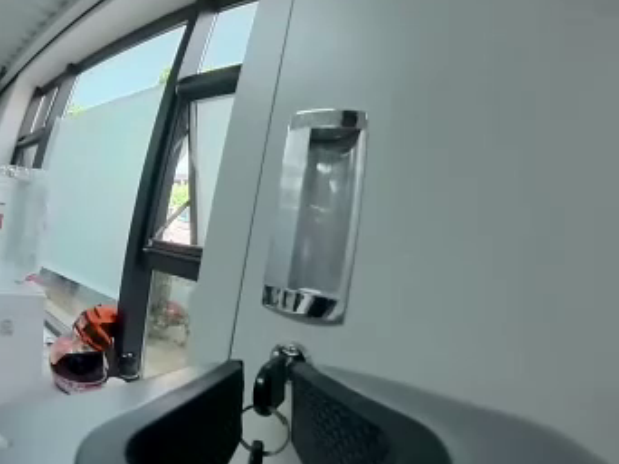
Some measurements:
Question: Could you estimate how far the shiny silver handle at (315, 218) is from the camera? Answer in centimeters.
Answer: approximately 12.9 cm

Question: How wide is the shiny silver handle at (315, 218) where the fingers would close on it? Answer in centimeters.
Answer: approximately 4.0 cm

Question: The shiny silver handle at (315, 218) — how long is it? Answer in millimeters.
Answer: approximately 104 mm

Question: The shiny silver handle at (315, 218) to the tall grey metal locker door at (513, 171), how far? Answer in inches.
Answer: approximately 3.6 in

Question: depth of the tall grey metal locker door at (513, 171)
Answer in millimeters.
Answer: approximately 94 mm

